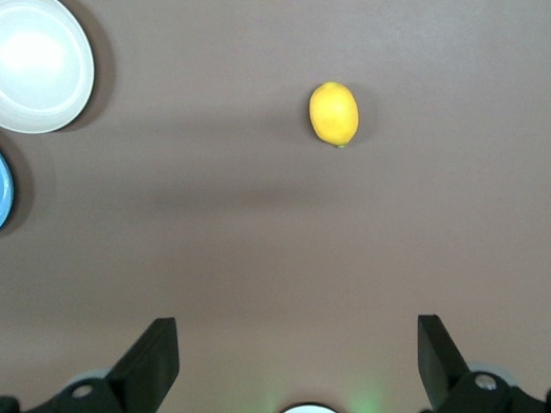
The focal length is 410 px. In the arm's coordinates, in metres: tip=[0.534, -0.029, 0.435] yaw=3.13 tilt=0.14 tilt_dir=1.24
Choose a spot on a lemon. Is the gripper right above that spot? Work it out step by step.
Lemon: at (334, 110)
Where the gripper would land: (327, 141)
Offset right in the image: about 0.009 m
Offset up in the image: about 0.047 m
Image right, in the arm's axes = (cos(yaw), sin(yaw)) = (cos(3.13), sin(3.13)) = (-1.000, 0.012)
Image up, in the arm's axes = (-sin(yaw), cos(yaw)) = (-0.012, -1.000)
Move = offset right * image right + offset up * image up = 0.009 * (-1.000, 0.012) + 0.047 * (-0.012, -1.000) = (-0.010, -0.047) m
Target = tip + move = (0.534, -0.029) + (-0.010, -0.047) = (0.524, -0.076) m
Length of the move = sqrt((-0.010)^2 + (-0.047)^2) = 0.048 m
Lined up (within 0.02 m)? 0.048 >= 0.02, so no
